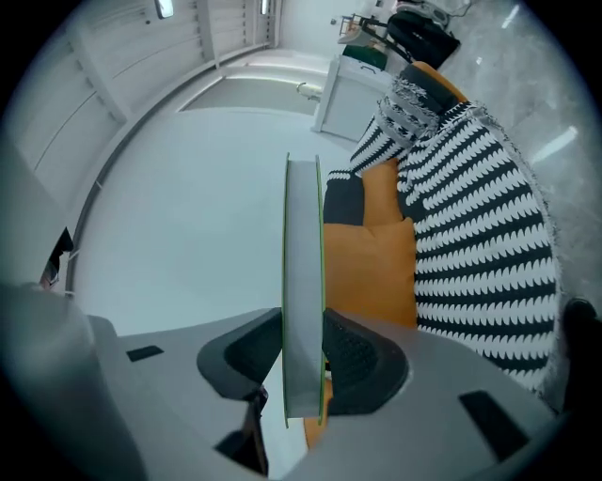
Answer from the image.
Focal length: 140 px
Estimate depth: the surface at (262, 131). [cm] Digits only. 89.2
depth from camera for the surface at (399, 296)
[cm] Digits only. 34.7
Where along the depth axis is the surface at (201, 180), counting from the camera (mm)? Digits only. 724
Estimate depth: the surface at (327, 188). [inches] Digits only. 29.6
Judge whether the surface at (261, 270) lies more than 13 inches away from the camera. Yep.
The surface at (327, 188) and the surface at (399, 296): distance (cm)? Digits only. 61.1
